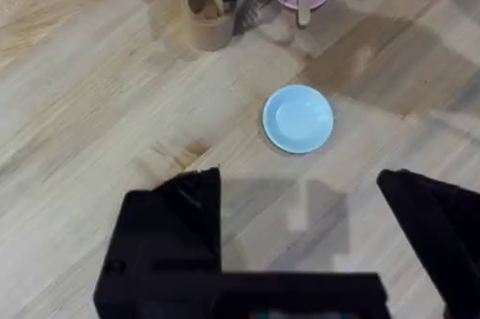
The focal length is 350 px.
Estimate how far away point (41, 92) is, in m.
0.396
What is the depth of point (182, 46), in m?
0.410
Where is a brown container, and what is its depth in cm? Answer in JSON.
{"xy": [210, 28], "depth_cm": 36.5}
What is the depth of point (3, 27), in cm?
40.8
